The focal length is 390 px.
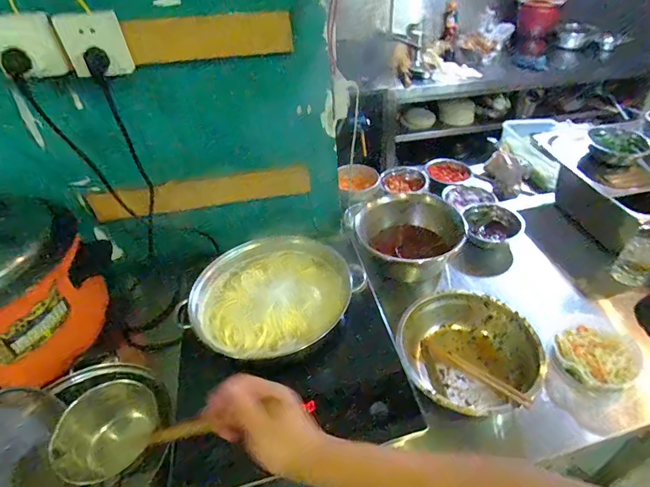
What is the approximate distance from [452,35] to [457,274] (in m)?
2.164

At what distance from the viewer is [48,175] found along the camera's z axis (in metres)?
0.831

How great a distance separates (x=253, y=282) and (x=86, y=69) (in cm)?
45.5

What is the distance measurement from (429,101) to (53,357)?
7.830 feet

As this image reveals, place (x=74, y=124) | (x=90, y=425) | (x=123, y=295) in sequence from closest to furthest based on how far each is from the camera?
(x=90, y=425)
(x=74, y=124)
(x=123, y=295)

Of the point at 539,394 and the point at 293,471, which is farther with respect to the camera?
the point at 539,394

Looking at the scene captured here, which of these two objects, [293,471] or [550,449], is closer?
[293,471]

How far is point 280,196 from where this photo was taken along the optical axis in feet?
3.148

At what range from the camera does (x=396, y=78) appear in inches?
82.14

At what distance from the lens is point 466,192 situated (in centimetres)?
124.4

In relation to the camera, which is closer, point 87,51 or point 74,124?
point 87,51

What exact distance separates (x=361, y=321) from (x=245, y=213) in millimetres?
460

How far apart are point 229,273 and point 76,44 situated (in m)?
0.450

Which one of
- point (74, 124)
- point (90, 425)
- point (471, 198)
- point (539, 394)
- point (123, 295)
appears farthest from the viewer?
point (471, 198)

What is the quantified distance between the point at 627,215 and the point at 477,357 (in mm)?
507

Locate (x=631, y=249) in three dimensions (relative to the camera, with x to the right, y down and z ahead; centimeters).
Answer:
(72.8, 1.5, 87.5)

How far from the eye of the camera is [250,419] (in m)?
0.419

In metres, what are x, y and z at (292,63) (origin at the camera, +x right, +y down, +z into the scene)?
(-0.062, -0.362, 0.795)

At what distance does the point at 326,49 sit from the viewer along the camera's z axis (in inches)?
30.79

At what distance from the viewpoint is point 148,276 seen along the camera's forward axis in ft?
3.137

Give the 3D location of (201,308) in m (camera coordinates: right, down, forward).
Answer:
(-0.210, 0.111, 0.701)

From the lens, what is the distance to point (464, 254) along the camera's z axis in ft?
3.102

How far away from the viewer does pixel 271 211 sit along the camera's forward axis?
3.190 feet
